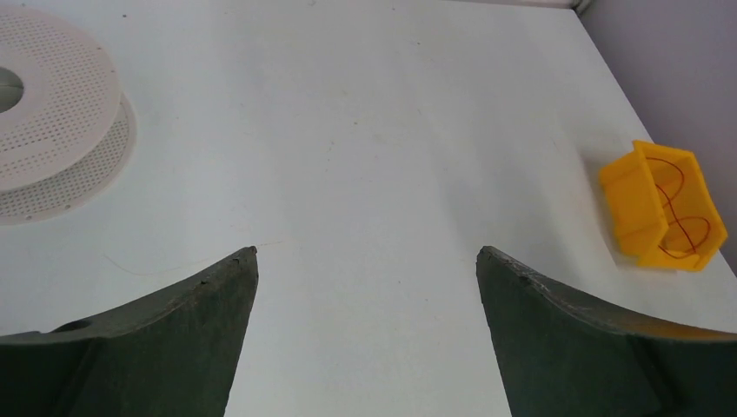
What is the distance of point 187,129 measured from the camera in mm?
432

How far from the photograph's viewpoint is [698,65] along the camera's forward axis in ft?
2.196

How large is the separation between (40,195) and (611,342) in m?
0.469

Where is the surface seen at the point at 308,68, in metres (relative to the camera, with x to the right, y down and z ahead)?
(-0.087, -0.197, 0.522)

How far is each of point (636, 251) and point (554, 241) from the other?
123 mm

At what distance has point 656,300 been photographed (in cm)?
54.4

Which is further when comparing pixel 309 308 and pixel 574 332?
pixel 309 308

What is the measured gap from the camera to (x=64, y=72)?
1.138 feet

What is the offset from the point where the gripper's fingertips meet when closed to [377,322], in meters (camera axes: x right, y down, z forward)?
(0.009, 0.105, 0.259)

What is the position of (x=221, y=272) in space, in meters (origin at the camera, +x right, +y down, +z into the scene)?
(-0.045, 0.019, 0.112)

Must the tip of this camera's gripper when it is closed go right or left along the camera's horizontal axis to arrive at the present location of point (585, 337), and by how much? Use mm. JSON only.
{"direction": "right", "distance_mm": 44}

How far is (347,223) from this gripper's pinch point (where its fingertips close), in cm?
29.7

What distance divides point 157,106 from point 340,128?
218mm

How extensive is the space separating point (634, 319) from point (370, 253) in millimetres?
364

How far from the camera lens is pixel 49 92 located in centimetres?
33.6

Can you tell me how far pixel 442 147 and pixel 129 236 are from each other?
1.310 ft

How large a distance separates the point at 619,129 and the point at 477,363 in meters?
0.533

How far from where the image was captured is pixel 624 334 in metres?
0.067

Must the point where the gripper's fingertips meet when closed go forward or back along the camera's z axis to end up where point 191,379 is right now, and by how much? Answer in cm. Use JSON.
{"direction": "back", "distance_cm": 5.6}

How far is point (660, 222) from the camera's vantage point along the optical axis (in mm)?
501

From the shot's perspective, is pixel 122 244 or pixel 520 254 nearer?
pixel 122 244

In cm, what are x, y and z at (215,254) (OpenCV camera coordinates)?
(-16.1, 4.7, 38.7)

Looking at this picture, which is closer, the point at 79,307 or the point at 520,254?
the point at 79,307

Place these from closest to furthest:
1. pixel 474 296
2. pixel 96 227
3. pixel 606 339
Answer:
pixel 606 339 < pixel 96 227 < pixel 474 296

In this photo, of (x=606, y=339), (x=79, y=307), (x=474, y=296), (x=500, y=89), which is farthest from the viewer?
(x=500, y=89)

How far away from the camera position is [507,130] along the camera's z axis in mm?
591

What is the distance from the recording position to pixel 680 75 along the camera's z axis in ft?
2.284
